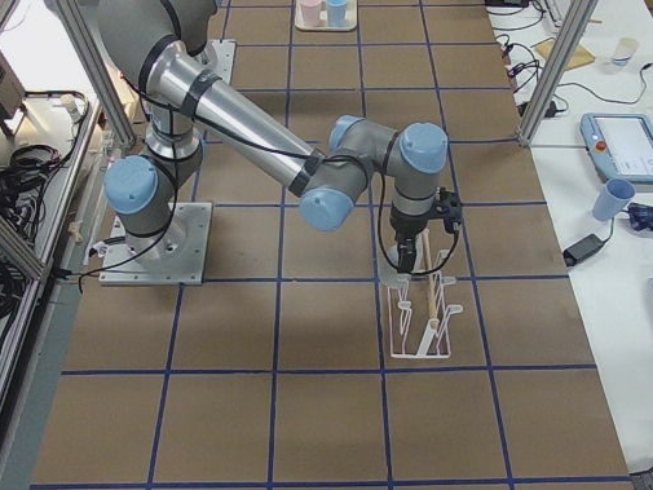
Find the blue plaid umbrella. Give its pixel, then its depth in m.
(640, 216), 1.331 m
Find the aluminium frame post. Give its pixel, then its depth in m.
(573, 27), 1.103 m
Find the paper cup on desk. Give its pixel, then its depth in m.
(625, 51), 1.672 m
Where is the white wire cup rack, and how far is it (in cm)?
(418, 314), 113.1 cm
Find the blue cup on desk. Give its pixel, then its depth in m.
(616, 193), 1.308 m
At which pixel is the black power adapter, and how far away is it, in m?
(578, 251), 1.286 m
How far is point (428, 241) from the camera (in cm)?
101.7
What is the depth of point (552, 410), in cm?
101.4
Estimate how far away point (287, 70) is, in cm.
159.4
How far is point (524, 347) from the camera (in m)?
1.085
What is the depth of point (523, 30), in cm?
184.1
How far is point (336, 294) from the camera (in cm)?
116.4
